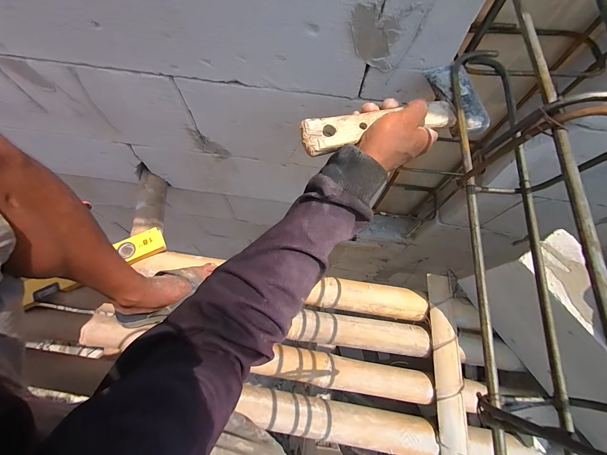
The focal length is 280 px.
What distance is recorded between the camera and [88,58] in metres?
0.426

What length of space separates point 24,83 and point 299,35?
0.516 metres

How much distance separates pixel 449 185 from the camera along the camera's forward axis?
77.2 cm

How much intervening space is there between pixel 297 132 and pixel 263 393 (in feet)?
1.609

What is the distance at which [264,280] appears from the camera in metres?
0.274

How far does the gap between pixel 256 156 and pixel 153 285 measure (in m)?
0.327

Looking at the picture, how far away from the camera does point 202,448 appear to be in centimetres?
21.2

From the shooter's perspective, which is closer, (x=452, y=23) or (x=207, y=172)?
(x=452, y=23)

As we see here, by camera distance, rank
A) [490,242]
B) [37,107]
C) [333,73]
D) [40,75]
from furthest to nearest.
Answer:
[490,242] > [37,107] > [40,75] > [333,73]

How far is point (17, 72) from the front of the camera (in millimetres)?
474

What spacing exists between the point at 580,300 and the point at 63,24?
2.715ft

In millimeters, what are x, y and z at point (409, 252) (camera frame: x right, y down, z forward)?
(437, 103, 1150)

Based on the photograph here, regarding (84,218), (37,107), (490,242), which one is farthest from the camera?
(490,242)

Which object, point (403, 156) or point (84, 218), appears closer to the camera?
point (403, 156)

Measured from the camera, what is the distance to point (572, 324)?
1.389 feet

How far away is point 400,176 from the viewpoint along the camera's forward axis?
77.3 centimetres

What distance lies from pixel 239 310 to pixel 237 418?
26.7cm

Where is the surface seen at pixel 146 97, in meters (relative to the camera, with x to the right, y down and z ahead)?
(-0.275, -0.227, 0.486)

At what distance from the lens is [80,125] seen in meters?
0.588

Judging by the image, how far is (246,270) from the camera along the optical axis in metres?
0.283

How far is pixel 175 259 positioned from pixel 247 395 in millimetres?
322

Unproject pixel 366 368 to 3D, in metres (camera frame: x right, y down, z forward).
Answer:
(0.124, 0.277, 0.545)

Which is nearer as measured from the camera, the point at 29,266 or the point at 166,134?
the point at 29,266
